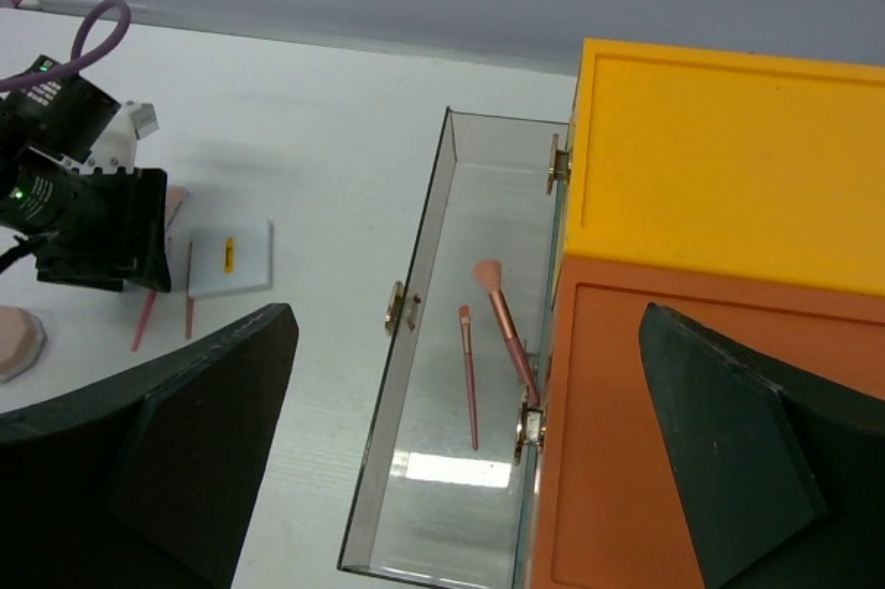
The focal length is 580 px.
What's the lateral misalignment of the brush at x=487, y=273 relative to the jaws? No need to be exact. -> Right 17 millimeters
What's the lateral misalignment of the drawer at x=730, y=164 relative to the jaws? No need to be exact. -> Right 150 millimeters
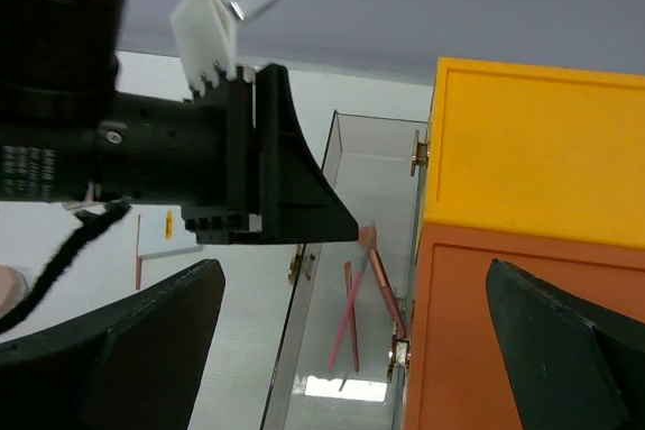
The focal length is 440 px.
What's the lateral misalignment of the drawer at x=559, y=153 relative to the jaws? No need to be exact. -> Right 153 millimeters
